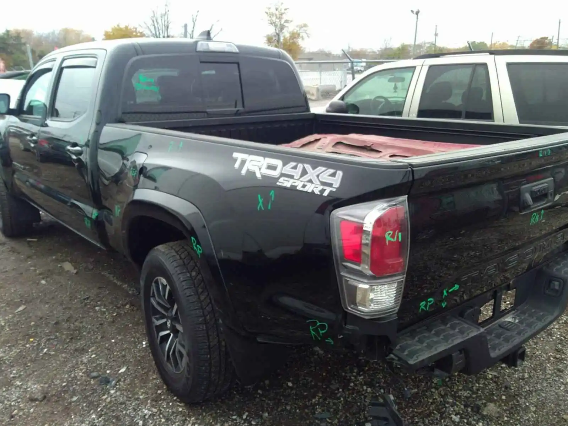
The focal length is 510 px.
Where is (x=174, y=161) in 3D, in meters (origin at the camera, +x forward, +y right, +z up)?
(2.50, -0.54, 0.25)

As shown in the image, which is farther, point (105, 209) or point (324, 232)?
point (105, 209)

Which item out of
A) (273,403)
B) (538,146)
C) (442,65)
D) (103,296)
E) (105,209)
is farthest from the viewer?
(442,65)

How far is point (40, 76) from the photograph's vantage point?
173 inches

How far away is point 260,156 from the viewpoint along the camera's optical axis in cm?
208

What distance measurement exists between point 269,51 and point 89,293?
7.99ft

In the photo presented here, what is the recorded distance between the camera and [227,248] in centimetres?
213

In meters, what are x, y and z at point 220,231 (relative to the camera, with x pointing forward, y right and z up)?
(2.16, -0.27, -0.08)

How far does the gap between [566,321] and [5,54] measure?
148 ft

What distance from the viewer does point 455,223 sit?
1.92 meters

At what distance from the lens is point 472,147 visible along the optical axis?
8.59ft

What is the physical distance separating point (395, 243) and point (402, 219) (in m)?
0.09

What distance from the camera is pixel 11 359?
3.18m

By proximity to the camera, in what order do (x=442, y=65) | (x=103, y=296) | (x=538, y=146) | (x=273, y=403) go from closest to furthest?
(x=538, y=146) → (x=273, y=403) → (x=103, y=296) → (x=442, y=65)

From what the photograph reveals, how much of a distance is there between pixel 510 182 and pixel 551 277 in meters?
0.72

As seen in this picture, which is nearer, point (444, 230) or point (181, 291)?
point (444, 230)

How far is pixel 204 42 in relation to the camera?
3.68 metres

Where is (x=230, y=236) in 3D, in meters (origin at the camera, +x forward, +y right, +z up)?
(2.12, -0.22, -0.10)

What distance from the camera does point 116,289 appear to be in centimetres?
415

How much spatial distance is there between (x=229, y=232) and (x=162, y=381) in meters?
1.24

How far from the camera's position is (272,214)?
1972 mm

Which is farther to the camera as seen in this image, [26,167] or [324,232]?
[26,167]

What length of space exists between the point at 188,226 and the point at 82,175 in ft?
4.75
